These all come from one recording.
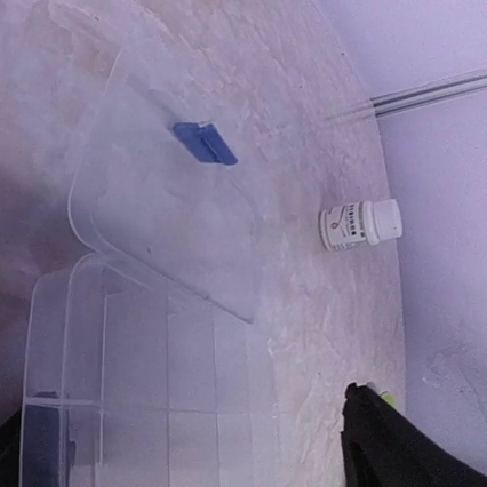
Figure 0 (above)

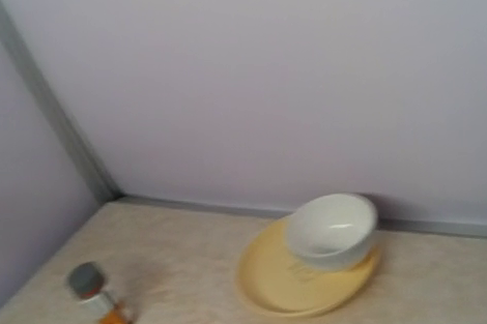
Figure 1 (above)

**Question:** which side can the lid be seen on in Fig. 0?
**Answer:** Right

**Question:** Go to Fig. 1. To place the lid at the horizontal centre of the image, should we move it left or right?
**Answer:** Right

